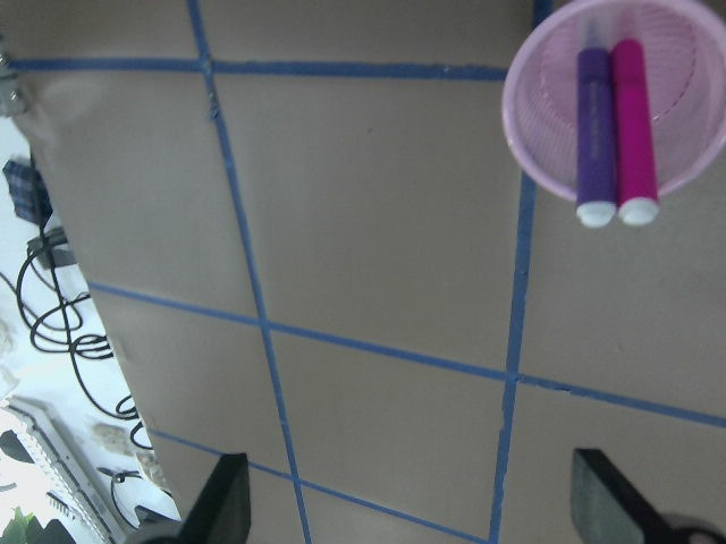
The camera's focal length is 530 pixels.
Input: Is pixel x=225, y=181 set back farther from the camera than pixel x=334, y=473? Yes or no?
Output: no
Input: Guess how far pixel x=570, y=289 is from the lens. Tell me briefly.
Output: Measured from the camera, pixel x=570, y=289 is 37.4 centimetres away.
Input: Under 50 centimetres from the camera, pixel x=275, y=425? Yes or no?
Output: no
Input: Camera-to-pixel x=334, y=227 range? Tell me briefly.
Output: Relative to the camera, pixel x=334, y=227 sits at a depth of 42.7 centimetres.
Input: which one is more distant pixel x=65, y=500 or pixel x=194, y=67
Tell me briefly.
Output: Of pixel x=65, y=500 and pixel x=194, y=67, the more distant from the viewpoint is pixel x=65, y=500.
